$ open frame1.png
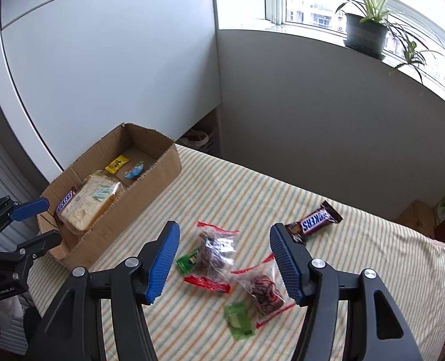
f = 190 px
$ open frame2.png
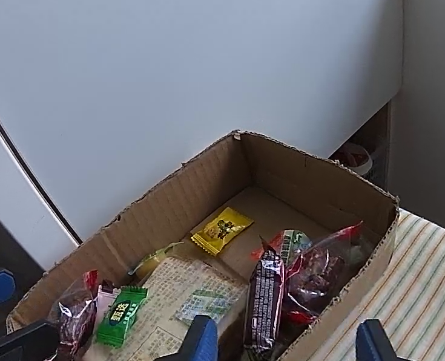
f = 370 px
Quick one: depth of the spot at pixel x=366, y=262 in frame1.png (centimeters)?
~19.1 centimeters
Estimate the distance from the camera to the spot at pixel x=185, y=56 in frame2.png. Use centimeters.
~32.8 centimeters
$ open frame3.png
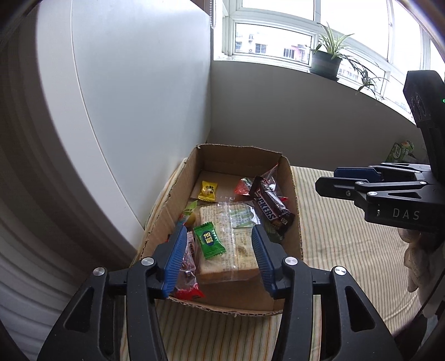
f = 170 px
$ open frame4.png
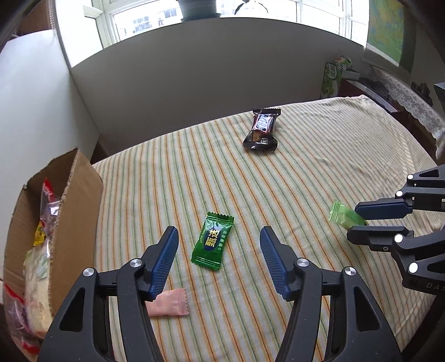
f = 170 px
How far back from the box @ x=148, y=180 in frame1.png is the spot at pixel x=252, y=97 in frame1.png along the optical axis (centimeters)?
~40.5 centimeters
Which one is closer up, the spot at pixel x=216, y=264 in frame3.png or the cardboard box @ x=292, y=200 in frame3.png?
the spot at pixel x=216, y=264 in frame3.png
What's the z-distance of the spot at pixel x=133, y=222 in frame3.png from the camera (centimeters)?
~19.7 centimeters
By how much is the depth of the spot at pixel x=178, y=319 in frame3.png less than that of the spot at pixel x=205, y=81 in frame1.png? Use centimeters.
45.1 centimeters
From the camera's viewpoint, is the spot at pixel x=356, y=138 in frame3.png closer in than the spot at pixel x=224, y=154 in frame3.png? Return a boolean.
false
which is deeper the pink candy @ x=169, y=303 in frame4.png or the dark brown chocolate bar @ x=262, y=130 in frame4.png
the dark brown chocolate bar
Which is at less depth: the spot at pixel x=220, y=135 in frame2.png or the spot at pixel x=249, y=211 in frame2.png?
the spot at pixel x=249, y=211 in frame2.png
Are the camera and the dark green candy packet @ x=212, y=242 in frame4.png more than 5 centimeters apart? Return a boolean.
true
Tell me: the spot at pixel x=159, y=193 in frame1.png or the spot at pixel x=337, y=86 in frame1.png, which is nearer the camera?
the spot at pixel x=159, y=193 in frame1.png
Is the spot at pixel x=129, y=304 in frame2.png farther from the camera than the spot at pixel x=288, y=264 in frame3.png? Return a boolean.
true
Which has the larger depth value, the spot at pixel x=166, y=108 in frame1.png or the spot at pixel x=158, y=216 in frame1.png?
the spot at pixel x=166, y=108 in frame1.png
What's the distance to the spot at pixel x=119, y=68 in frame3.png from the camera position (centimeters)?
~12.8 centimeters
